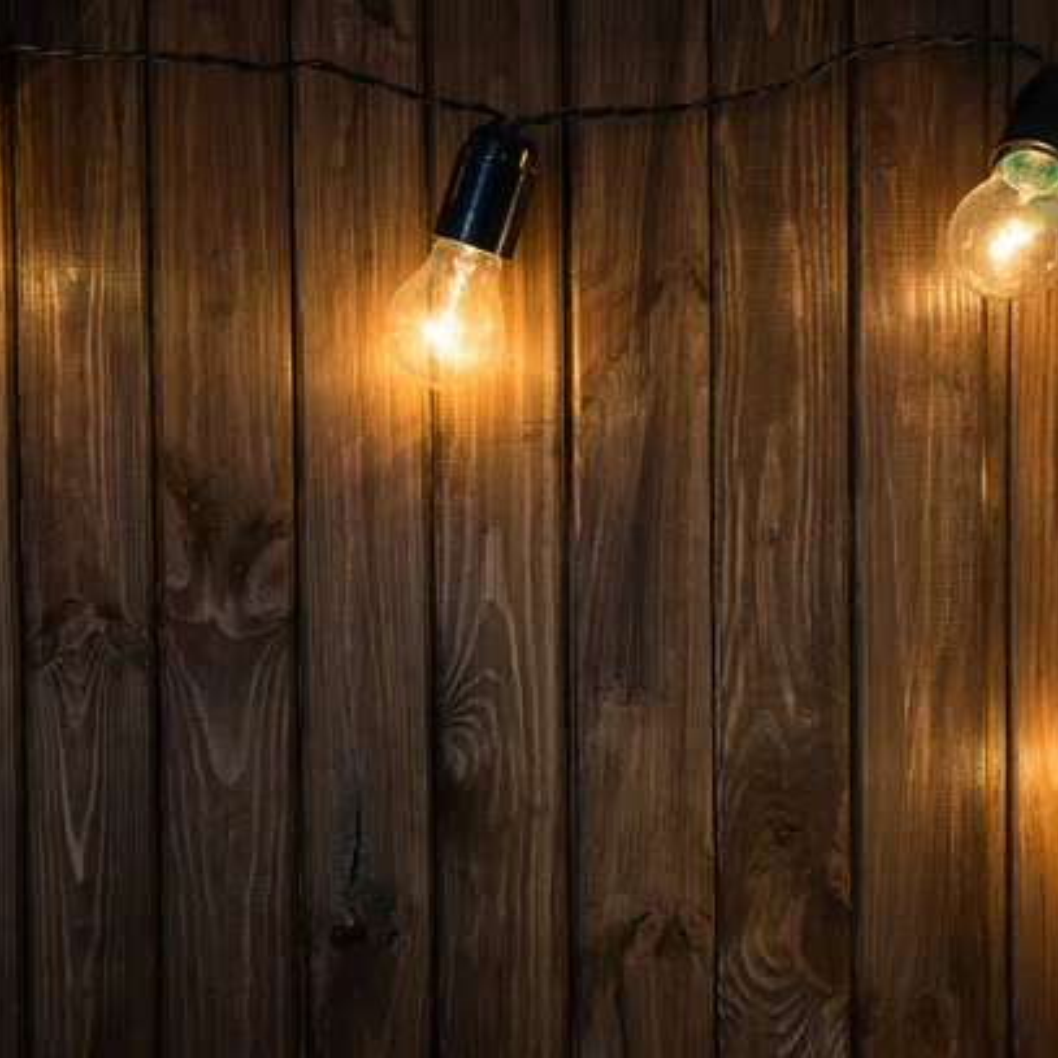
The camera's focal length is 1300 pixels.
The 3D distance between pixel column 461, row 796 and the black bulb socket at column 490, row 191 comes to 0.298 m.
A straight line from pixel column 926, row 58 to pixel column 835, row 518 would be 0.238 m long.
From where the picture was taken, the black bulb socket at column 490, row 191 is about 0.604 m away.
